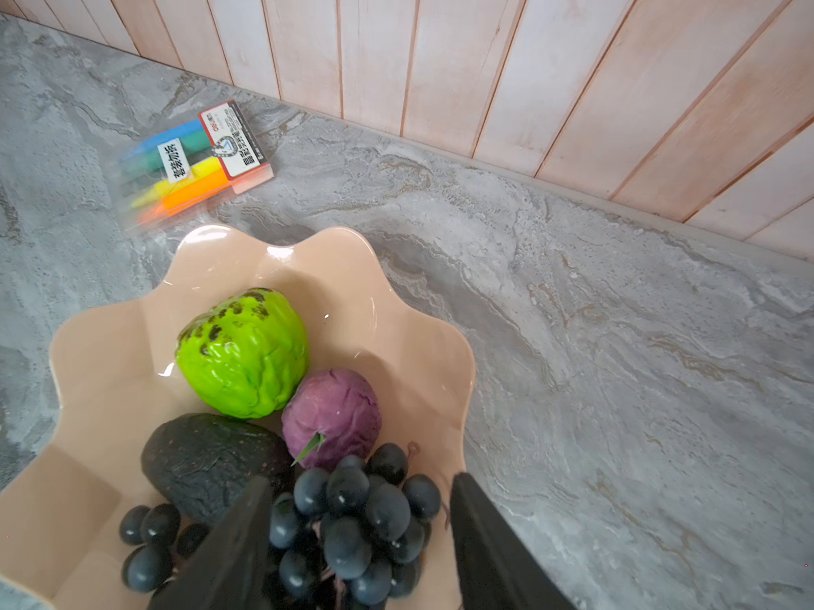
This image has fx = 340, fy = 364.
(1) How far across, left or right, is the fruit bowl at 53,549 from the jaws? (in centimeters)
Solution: 15.3 left
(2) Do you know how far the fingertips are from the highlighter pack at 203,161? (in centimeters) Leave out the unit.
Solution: 30.6
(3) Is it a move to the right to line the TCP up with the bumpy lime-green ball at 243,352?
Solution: no
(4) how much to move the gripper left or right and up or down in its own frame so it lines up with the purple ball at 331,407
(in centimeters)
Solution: 1.2 left, then 4.6 down
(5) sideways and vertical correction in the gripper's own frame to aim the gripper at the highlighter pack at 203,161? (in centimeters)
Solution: 13.6 left, then 5.2 up
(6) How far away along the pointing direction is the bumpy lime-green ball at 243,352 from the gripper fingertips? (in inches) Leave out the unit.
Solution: 3.5
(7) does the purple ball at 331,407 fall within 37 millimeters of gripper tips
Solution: no
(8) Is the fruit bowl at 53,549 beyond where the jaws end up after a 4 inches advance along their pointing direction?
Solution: no
